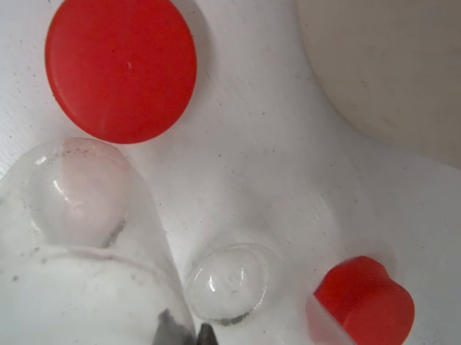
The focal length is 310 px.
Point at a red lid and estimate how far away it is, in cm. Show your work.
Pixel: (119, 50)
Edge pixels: (45, 60), (196, 60)
Size in pixels = 196 - 45 = 151 px
Real size: about 6.3 cm
Depth = focal length * real size / size in pixels = 310 * 6.3 / 151 = 12.9 cm
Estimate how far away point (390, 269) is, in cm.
24.7
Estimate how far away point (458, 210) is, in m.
0.250
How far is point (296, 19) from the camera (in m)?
0.175
